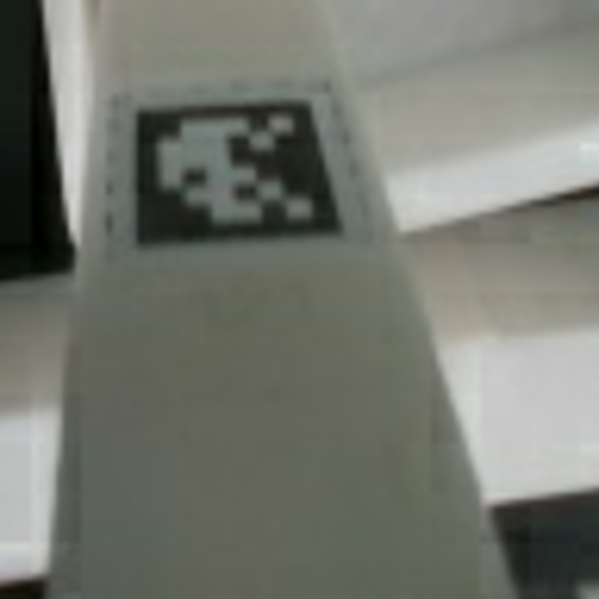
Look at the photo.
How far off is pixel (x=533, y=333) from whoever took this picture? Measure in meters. about 0.197m
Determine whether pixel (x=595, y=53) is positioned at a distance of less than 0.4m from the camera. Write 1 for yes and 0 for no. 1
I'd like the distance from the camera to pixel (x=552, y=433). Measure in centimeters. about 20.1cm
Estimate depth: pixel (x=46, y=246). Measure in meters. about 0.202m
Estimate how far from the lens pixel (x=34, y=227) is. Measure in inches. about 7.9in
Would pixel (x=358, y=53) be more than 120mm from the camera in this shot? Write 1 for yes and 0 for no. 1
